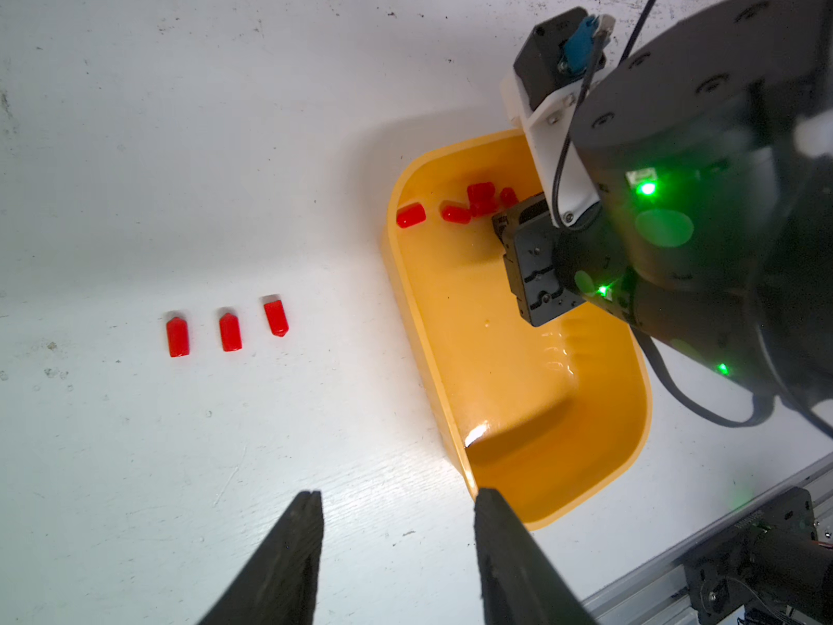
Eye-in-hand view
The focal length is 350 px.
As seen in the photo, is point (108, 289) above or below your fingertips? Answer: Point (108, 289) appears above the fingertips in the photo.
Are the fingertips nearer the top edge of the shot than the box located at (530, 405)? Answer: No.
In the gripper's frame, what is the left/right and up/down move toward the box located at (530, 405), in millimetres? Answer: Go 112 millimetres to the right and 121 millimetres down.
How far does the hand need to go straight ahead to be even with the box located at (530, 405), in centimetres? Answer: About 17.5 centimetres, forward only.
